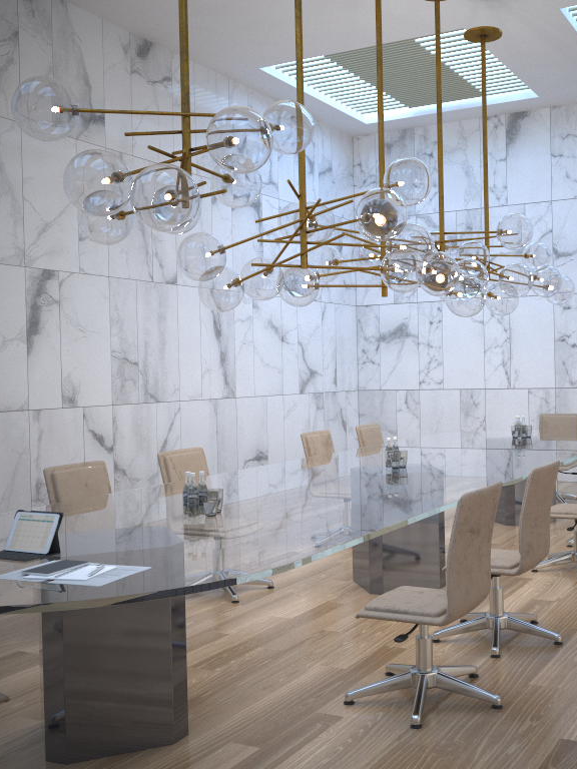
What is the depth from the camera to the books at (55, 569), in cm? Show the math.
Edge pixels: (27, 577), (83, 561)
Actual size across the view ≈ 20.9 cm
Size in pixels = √((83 − 27)² + (577 − 561)²) = 58 px
Focal length ≈ 890 px
Depth = focal length × actual size / size in pixels = 890 × 20.9 / 58 = 320.7 cm
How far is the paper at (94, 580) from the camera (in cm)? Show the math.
Edge pixels: (50, 584), (136, 572)
Actual size across the view ≈ 30.3 cm
Size in pixels = √((136 − 50)² + (584 − 572)²) = 87 px
Depth = focal length × actual size / size in pixels = 890 × 30.3 / 87 = 310.0 cm
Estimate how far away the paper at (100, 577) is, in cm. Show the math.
Edge pixels: (48, 584), (150, 566)
Actual size across the view ≈ 35.8 cm
Size in pixels = √((150 − 48)² + (584 − 566)²) = 104 px
Depth = focal length × actual size / size in pixels = 890 × 35.8 / 104 = 306.4 cm
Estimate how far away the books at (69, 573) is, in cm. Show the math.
Edge pixels: (31, 580), (114, 565)
Actual size across the view ≈ 29.6 cm
Size in pixels = √((114 − 31)² + (580 − 565)²) = 84 px
Depth = focal length × actual size / size in pixels = 890 × 29.6 / 84 = 313.6 cm
